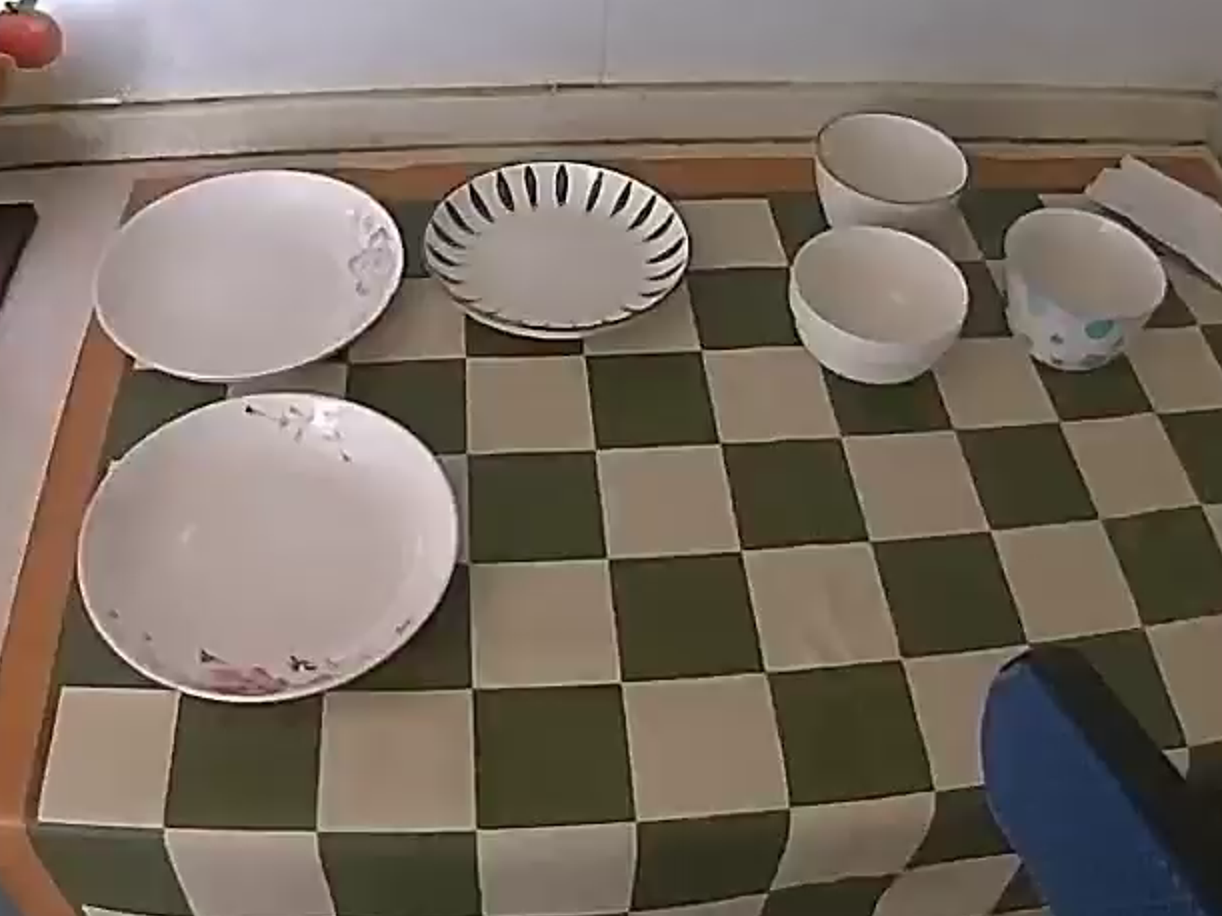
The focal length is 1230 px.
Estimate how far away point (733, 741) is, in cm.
55.2
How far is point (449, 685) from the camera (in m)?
0.585
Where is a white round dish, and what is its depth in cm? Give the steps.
Pixel: (271, 539)
Opposite edges: (81, 585), (454, 510)
Size in pixels = √((454 - 81)² + (585 - 510)²) = 380 px
Real size ≈ 20.3 cm
Depth = focal length × real size / size in pixels = 1230 × 20.3 / 380 = 65.7 cm
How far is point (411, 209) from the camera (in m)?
0.887
